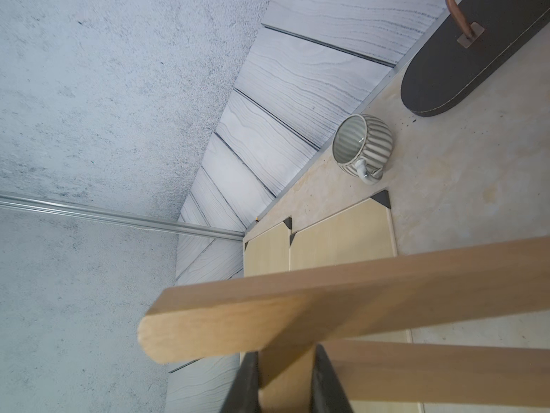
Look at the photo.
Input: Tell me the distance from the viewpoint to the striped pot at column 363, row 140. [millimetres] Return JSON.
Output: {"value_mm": 382}
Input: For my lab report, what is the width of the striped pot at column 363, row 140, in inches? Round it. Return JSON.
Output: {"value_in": 4}
